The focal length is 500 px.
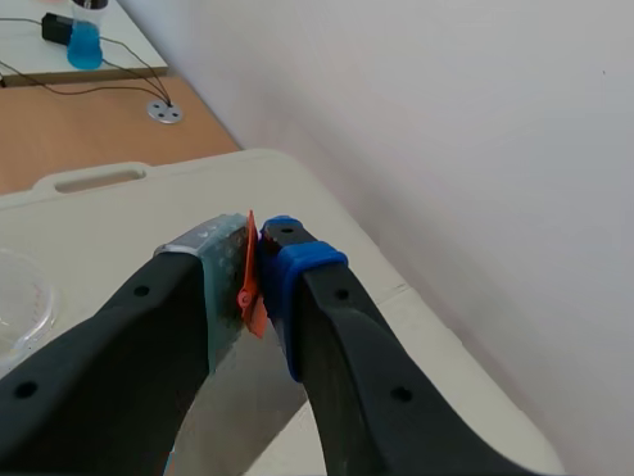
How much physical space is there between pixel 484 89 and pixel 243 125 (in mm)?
526

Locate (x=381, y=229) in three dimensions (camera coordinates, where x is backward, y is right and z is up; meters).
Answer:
(-0.818, 0.104, 0.015)

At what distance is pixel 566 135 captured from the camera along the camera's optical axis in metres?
0.57

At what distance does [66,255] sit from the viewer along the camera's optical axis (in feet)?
1.56

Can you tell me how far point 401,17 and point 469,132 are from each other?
0.19m

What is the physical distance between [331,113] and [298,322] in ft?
2.48

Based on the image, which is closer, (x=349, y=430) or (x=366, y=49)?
(x=349, y=430)

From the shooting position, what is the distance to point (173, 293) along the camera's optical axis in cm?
8.9

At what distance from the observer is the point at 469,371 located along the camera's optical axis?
56.3 cm

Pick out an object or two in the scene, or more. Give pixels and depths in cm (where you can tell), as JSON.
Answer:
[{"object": "small bottle", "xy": [85, 14], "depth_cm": 93.6}, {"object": "orange handle", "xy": [252, 276], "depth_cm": 12.5}, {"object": "plate", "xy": [227, 430]}]

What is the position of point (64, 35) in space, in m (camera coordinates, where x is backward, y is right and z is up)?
(-1.005, -0.521, 0.419)

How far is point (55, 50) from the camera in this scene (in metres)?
1.00

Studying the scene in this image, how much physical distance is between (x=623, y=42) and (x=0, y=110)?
93.2 centimetres

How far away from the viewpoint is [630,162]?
534mm

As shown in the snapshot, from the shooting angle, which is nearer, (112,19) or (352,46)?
(352,46)

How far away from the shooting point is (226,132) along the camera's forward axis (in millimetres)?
1042

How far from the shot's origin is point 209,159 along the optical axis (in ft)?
2.08
